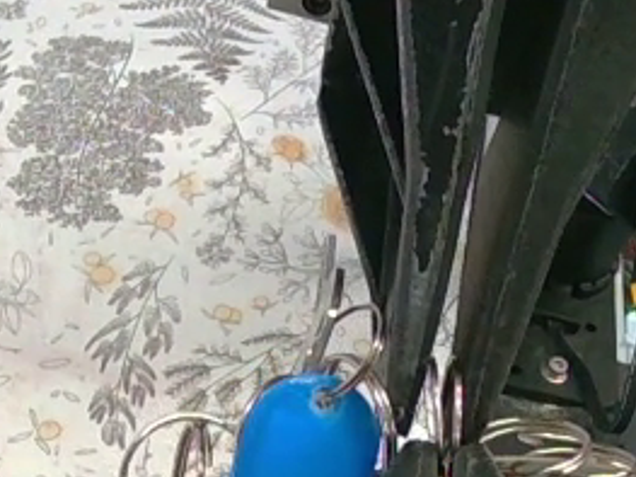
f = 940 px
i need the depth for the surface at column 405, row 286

Looks like 14.2 cm.

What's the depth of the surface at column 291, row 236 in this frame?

Looks like 51.2 cm.

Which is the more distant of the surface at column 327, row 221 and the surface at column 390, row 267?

The surface at column 327, row 221, by depth.

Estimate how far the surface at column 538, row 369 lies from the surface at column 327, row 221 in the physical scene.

I'd say 14.2 cm.

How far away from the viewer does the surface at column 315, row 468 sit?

Close to 13.6 cm.

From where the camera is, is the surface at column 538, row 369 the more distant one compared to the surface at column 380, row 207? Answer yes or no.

yes

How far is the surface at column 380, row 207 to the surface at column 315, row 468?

I get 5.8 cm.

